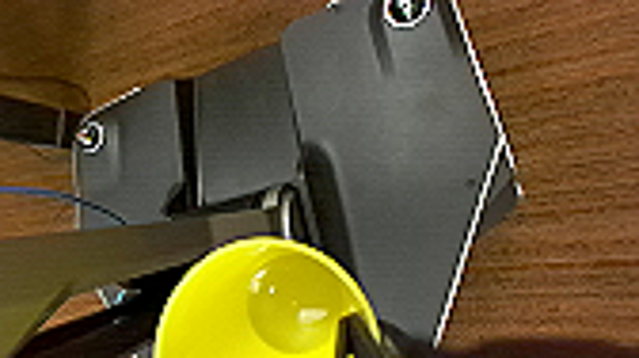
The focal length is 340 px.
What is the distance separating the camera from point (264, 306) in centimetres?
15.9

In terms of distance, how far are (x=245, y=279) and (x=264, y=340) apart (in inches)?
1.19

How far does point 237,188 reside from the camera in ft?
1.697

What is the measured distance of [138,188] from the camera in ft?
1.800

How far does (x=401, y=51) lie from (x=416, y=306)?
0.308m

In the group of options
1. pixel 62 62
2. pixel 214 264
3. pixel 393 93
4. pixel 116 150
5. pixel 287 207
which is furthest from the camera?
pixel 62 62

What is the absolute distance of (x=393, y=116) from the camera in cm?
42.6

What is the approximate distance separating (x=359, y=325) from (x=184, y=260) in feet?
0.558

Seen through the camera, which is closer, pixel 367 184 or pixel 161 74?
pixel 367 184

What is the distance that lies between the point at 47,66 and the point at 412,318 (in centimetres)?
119.9

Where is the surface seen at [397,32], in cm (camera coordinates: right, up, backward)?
(10.1, 18.9, -44.2)

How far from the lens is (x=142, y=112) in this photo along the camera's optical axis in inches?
22.65

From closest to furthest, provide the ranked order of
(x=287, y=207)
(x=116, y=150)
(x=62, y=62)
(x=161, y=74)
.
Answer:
(x=287, y=207)
(x=116, y=150)
(x=161, y=74)
(x=62, y=62)

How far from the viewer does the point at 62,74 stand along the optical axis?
3.149 ft

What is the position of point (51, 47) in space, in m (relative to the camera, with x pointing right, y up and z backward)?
(-0.744, 0.366, -0.955)

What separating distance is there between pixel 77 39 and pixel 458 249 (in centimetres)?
100.5

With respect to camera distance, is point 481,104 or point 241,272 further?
point 481,104

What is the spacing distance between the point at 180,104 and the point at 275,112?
0.164 meters

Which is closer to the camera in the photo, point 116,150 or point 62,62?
point 116,150

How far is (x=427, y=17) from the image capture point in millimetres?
431

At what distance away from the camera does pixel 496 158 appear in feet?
1.243

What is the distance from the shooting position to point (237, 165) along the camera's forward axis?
0.528 meters

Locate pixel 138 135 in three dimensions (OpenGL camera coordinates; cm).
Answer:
(-29.8, 7.3, -56.9)
